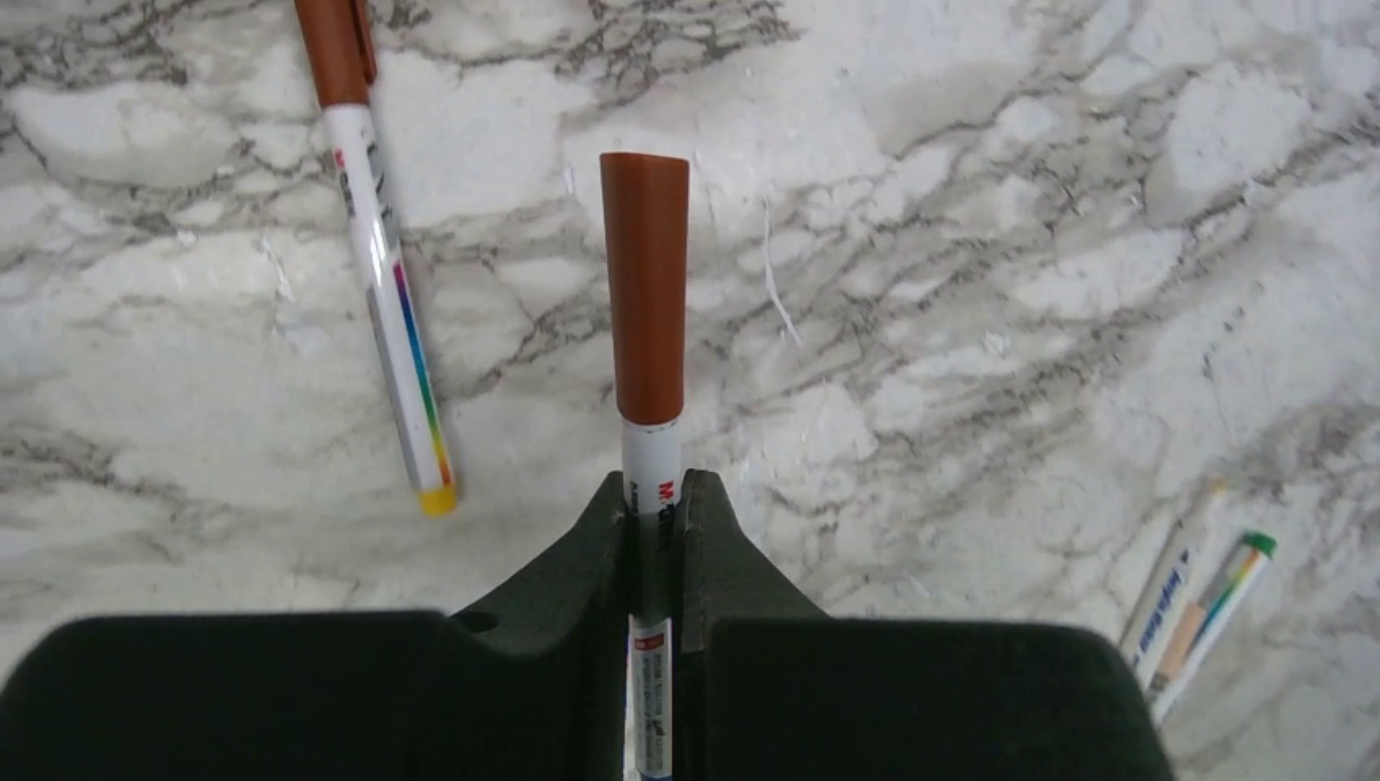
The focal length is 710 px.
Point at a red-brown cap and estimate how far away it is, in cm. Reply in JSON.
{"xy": [645, 178], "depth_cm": 9.3}
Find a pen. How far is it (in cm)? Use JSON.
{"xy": [357, 158], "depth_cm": 16.1}
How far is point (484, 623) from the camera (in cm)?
7.1
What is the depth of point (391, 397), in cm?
17.3
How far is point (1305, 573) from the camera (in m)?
0.301
